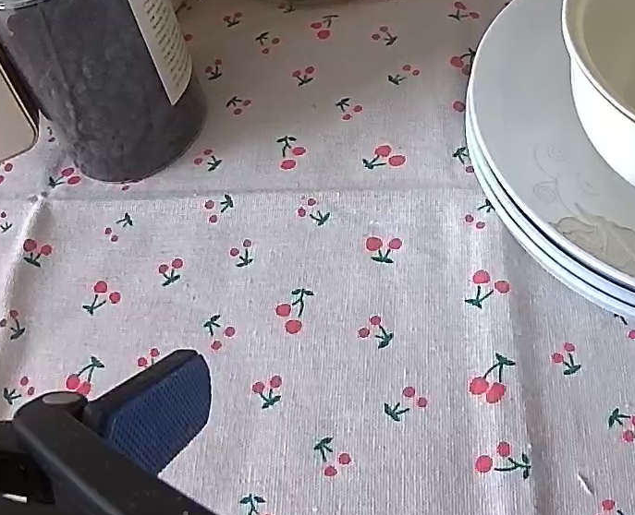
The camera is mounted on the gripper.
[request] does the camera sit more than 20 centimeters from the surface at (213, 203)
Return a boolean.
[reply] true
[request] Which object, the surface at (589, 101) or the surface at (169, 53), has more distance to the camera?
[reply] surface at (169, 53)
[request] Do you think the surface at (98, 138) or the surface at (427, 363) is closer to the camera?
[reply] surface at (427, 363)
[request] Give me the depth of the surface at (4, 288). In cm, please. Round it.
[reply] 28
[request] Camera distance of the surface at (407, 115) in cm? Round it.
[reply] 29
